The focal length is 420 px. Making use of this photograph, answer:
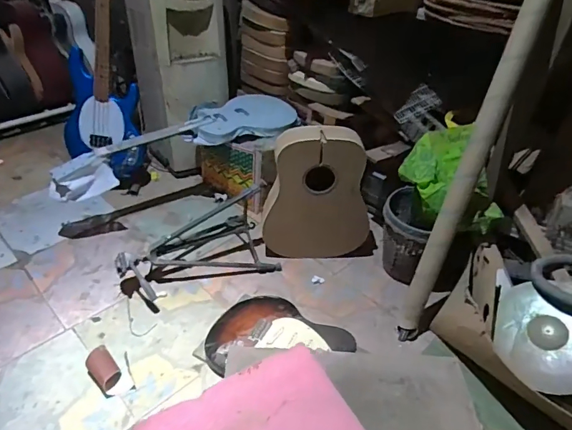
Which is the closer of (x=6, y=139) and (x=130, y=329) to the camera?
(x=130, y=329)

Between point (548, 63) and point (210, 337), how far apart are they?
1.196 m

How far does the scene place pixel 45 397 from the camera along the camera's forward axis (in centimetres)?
112.1

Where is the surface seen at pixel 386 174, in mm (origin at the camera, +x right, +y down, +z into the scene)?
(407, -165, 1709)

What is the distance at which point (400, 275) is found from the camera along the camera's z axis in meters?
1.443

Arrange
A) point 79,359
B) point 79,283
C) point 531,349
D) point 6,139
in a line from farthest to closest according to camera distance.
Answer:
point 6,139 → point 79,283 → point 79,359 → point 531,349

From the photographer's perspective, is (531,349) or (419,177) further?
(419,177)

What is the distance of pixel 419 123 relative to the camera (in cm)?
152.9

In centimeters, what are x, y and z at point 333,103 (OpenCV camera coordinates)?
(19.0, -44.4, 168.5)

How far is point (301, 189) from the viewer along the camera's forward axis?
1371 millimetres

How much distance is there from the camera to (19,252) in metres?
1.536

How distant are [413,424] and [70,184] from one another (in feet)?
4.104

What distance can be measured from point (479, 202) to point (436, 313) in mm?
386

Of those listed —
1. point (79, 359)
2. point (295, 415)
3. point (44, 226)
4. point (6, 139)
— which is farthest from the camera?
point (6, 139)

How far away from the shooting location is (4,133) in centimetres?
206.0

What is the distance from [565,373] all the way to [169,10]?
1.665 metres

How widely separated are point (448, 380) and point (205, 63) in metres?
1.469

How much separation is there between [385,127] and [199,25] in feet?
2.741

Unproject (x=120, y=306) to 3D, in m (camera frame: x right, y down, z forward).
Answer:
(-0.534, 0.295, 1.365)

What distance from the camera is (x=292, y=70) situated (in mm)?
1773

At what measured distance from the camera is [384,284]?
59.63 inches

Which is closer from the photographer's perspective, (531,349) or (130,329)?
(531,349)

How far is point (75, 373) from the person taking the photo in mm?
1168
